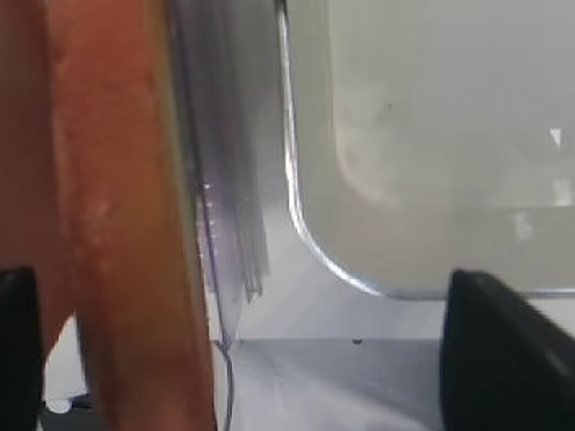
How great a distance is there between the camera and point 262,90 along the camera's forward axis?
0.645ft

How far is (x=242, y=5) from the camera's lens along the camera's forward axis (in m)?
0.186

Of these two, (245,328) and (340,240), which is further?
(245,328)

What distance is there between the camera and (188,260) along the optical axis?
11.6 cm

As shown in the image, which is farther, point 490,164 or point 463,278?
point 490,164

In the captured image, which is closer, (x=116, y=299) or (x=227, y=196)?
(x=116, y=299)

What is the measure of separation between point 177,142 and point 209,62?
0.077 m

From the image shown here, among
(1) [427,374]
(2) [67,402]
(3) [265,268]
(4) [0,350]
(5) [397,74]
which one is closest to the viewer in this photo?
(4) [0,350]

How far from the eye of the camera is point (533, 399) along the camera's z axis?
9.4 cm

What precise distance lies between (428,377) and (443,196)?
340 mm

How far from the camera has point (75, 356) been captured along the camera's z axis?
247mm

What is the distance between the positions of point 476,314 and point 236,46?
0.347 ft

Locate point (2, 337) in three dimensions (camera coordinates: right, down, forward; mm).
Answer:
(-37, 16, 105)

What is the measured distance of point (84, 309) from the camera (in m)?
0.112

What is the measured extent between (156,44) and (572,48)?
0.112 m

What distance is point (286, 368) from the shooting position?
0.540 meters

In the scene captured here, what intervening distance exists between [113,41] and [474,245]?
0.399 ft

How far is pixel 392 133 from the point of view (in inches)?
7.91

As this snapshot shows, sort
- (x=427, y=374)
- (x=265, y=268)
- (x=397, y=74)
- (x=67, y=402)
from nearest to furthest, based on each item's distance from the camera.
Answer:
1. (x=397, y=74)
2. (x=265, y=268)
3. (x=67, y=402)
4. (x=427, y=374)

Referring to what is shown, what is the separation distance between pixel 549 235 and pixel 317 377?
13.96 inches

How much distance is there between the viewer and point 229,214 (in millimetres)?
214

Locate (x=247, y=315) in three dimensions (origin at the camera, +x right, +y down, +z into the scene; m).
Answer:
(-0.012, 0.029, 0.238)

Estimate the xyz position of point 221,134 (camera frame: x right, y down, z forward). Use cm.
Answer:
(-1.7, -2.0, 20.1)
